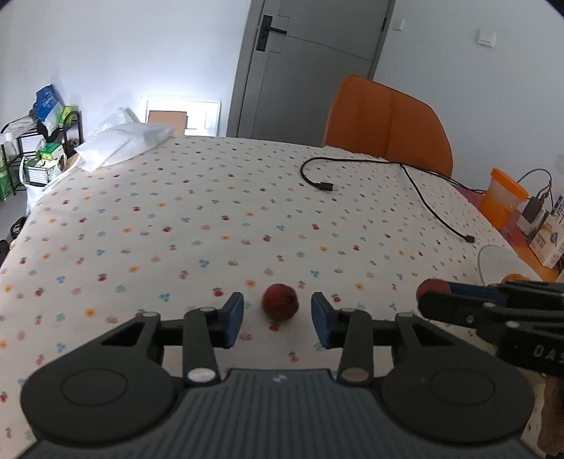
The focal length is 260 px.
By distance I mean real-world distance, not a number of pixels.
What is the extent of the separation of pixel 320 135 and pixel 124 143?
5.217 ft

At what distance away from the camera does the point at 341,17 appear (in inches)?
45.54

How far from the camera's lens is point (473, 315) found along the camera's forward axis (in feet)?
0.371

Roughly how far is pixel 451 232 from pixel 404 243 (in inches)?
4.99

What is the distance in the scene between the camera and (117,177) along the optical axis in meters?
0.257

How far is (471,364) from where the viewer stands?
5.2 cm

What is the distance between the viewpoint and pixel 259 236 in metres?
0.233

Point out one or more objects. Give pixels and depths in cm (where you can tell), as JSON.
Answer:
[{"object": "tablecloth", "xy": [211, 219], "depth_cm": 23.6}, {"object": "black cable", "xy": [419, 192]}]

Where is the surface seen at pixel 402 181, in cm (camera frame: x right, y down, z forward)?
(22.4, -9.9, 43.6)

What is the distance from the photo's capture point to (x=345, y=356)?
68mm

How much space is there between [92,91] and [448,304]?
1.840 m

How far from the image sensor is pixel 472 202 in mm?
477

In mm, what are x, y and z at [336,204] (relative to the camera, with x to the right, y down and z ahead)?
(69, -37, 309)

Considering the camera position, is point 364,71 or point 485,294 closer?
point 485,294

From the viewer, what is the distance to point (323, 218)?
10.93 inches

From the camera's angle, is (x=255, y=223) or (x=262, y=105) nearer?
(x=255, y=223)

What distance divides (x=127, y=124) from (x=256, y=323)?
32.0cm

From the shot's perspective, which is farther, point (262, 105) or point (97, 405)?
point (262, 105)
